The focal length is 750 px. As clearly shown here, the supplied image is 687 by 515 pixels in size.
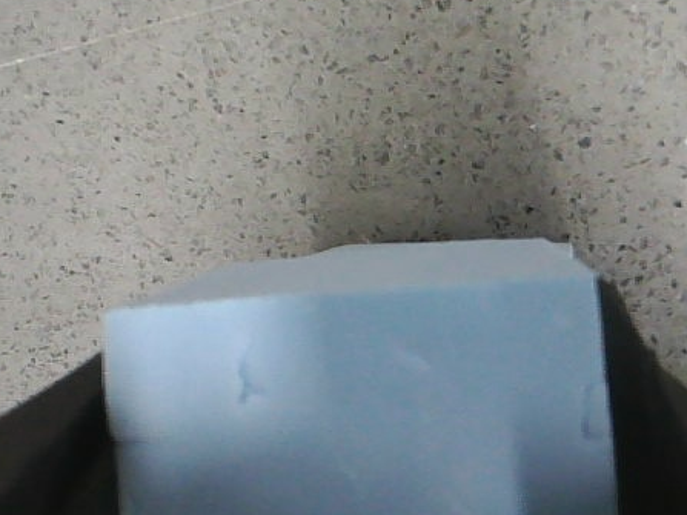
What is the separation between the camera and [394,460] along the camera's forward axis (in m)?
0.089

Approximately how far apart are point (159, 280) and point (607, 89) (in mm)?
150

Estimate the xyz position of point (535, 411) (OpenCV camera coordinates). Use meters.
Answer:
(0.023, 0.018, 0.088)

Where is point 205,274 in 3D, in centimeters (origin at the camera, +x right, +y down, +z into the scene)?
(-4.3, 0.5, 24.0)

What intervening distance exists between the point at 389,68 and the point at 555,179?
0.058 metres

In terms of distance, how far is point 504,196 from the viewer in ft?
0.667

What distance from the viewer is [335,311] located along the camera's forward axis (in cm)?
9.0

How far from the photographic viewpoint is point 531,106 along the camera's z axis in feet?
0.654

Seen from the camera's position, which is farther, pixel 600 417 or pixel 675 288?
pixel 675 288

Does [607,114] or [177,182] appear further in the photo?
[177,182]

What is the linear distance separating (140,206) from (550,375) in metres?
0.190

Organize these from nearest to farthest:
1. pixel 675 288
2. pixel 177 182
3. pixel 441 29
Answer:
pixel 675 288, pixel 441 29, pixel 177 182

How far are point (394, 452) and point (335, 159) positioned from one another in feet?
0.473

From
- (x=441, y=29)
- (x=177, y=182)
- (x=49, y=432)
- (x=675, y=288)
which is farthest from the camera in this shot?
(x=177, y=182)

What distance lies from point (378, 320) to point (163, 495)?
3.2cm

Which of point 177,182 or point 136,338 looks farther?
point 177,182

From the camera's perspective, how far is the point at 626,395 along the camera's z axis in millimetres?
99

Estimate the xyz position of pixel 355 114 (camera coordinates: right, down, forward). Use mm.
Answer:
(4, -42, 220)

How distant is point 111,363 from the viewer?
0.093 m

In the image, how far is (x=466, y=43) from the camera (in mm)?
206

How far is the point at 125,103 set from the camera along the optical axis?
253 millimetres

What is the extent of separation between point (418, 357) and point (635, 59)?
0.442 ft

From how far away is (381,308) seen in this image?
8.9 centimetres
